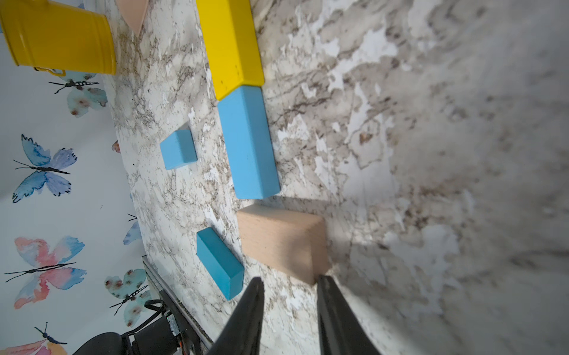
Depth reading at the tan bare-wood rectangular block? 0.103 m
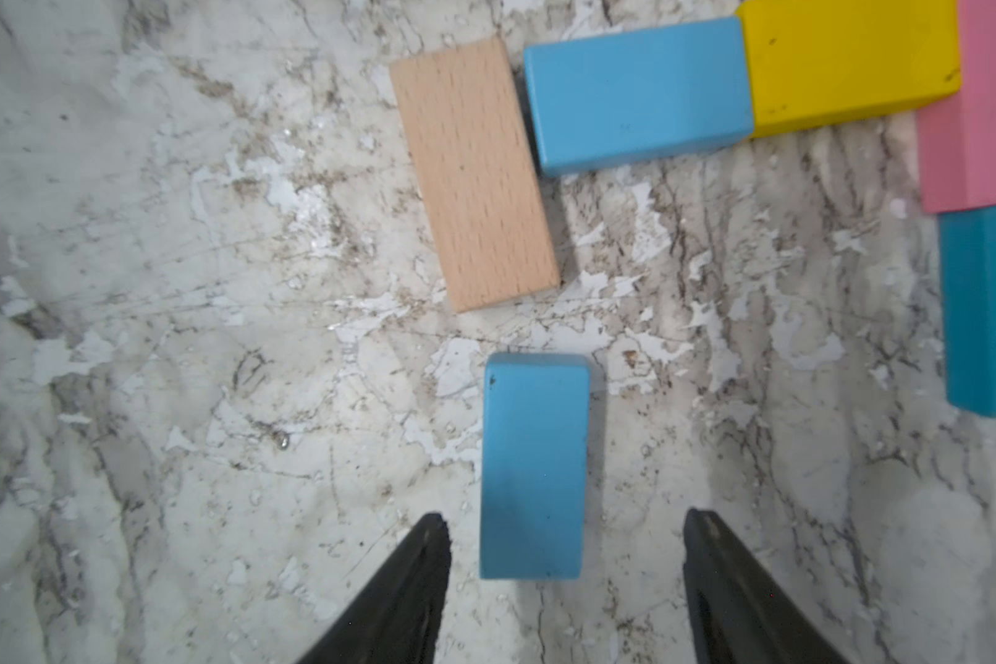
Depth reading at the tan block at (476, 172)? 0.105 m
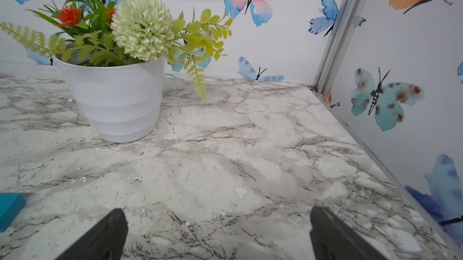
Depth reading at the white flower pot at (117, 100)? 0.227 m
